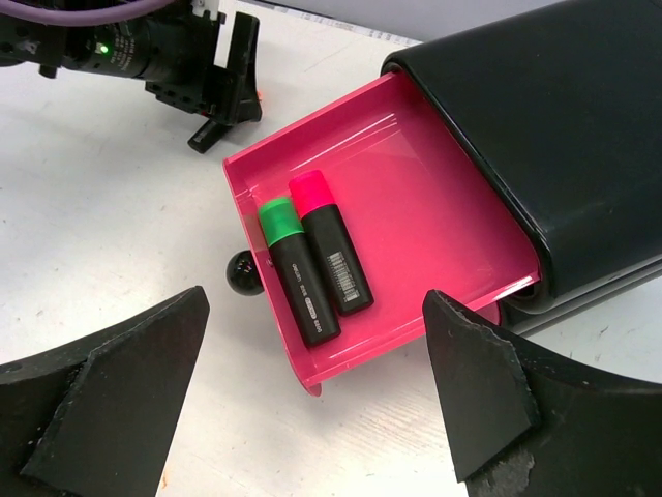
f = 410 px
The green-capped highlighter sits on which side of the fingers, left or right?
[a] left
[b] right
a
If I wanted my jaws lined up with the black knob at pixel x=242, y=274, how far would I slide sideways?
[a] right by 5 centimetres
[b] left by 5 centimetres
b
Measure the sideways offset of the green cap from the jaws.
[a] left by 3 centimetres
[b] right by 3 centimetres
a
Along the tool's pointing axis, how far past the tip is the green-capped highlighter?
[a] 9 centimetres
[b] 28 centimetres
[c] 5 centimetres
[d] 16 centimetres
a
